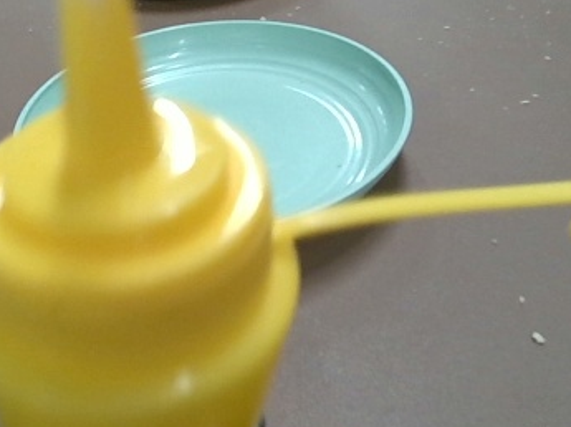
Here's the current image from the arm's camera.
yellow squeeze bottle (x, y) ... (121, 333)
